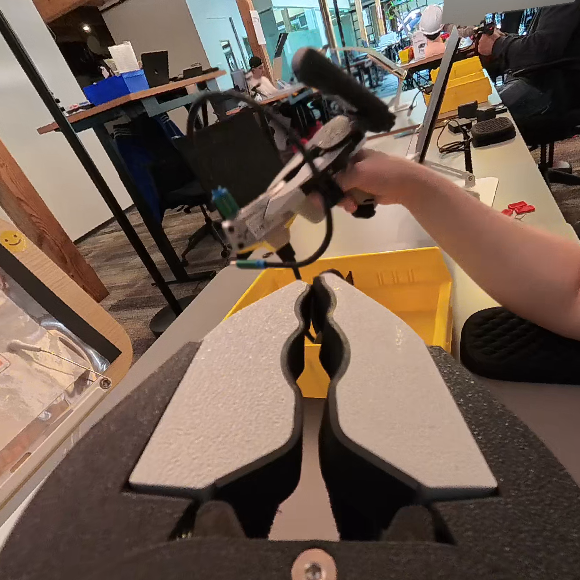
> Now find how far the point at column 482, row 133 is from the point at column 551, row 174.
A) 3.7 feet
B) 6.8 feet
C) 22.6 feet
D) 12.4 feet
A)
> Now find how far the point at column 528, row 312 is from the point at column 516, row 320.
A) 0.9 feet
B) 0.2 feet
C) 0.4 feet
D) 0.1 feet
D)
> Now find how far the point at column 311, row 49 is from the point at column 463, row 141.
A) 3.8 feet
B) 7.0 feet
A)
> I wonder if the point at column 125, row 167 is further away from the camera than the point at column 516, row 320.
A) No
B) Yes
B)
